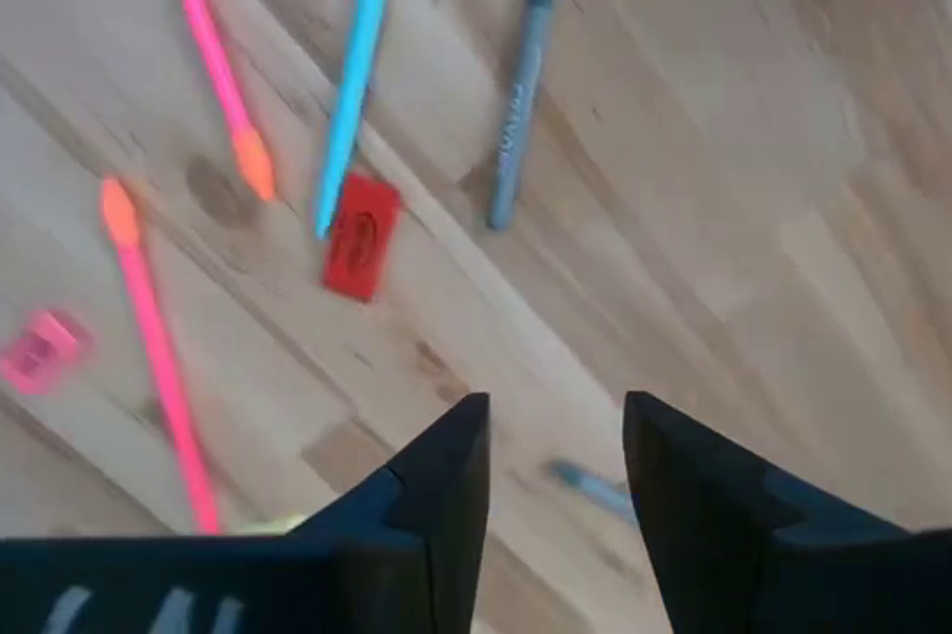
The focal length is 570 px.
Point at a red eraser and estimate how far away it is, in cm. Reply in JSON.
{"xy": [360, 233], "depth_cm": 21.8}
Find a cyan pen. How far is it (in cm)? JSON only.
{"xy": [353, 106], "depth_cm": 20.1}
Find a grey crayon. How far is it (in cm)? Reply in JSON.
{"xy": [522, 124], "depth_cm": 20.0}
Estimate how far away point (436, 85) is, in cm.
20.0
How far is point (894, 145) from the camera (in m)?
0.194
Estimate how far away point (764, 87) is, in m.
0.191
